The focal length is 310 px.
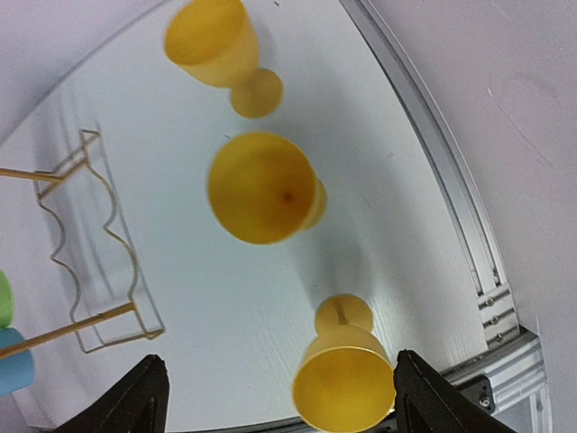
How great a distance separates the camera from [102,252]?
17.61 inches

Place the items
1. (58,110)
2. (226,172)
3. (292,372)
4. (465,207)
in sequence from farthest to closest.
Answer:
1. (58,110)
2. (292,372)
3. (465,207)
4. (226,172)

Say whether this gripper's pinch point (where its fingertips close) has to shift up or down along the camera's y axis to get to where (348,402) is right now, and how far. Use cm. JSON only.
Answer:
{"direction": "down", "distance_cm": 11.0}

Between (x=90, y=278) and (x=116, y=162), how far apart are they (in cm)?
20.1

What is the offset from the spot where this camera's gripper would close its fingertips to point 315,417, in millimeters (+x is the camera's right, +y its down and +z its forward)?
(28, 115, 128)

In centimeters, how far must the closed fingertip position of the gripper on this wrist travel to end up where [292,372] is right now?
33.0

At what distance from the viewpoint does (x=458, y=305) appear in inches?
13.43

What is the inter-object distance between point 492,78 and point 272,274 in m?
0.333

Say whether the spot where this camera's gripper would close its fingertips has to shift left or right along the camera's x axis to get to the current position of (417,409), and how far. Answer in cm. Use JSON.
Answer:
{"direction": "right", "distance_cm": 4.2}

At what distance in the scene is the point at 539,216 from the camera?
0.765 ft

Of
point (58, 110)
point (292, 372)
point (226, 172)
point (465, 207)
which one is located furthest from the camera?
point (58, 110)

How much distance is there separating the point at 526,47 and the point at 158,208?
0.464 meters

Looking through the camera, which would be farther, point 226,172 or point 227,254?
point 227,254

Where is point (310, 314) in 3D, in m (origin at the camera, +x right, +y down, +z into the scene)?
(0.036, 0.123, 0.379)

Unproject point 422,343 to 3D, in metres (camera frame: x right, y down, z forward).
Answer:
(0.180, 0.163, 0.349)

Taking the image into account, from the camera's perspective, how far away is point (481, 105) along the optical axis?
0.259 metres

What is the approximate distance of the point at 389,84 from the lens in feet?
1.183

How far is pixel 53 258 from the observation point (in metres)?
0.475

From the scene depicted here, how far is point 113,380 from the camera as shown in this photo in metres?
0.446

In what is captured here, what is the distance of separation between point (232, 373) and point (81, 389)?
0.360 meters

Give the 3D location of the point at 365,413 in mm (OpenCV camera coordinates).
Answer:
(69, 163, 216)

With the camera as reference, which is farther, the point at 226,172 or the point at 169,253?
the point at 169,253

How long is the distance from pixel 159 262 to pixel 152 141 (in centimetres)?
18.0

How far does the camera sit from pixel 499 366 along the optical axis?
1.022 feet

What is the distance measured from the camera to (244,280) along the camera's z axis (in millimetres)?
397

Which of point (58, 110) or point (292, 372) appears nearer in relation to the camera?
point (292, 372)

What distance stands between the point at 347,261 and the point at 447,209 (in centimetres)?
14.2
